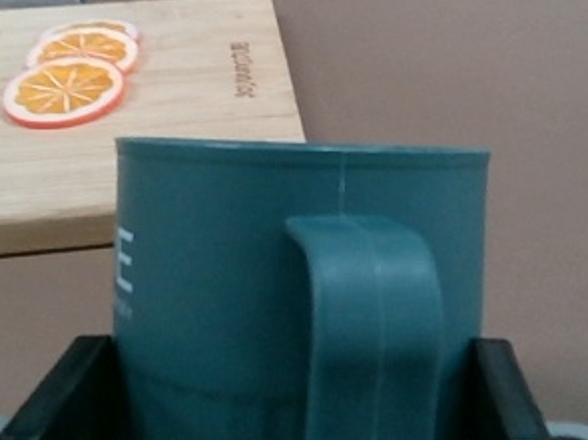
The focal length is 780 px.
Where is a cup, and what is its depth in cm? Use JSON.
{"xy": [299, 281], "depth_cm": 12.2}
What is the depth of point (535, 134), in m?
0.372
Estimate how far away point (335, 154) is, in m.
0.124
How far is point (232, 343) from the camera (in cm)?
12.3
